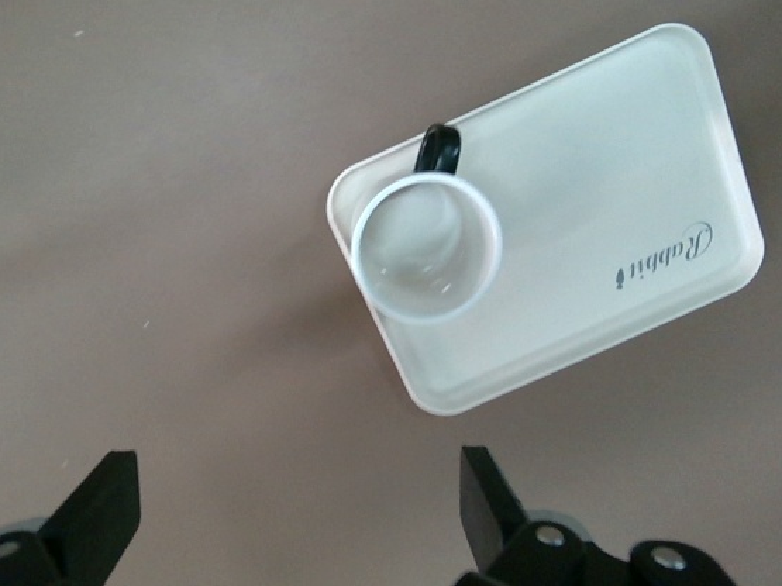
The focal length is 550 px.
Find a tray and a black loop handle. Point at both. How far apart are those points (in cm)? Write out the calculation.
Tray: at (606, 166), depth ~ 42.5 cm
Black loop handle: at (440, 148), depth ~ 38.7 cm
Offset in the image plane ~ 13.8 cm
Depth offset = 42.5 - 38.7 = 3.8 cm
Straight-line distance = sqrt(offset in the image plane**2 + depth offset**2) = sqrt(13.8**2 + 3.8**2) = 14.3 cm
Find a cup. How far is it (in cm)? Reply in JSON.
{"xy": [427, 234], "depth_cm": 42.9}
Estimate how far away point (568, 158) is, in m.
0.42
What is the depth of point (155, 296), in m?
0.43
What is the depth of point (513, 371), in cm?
45.4
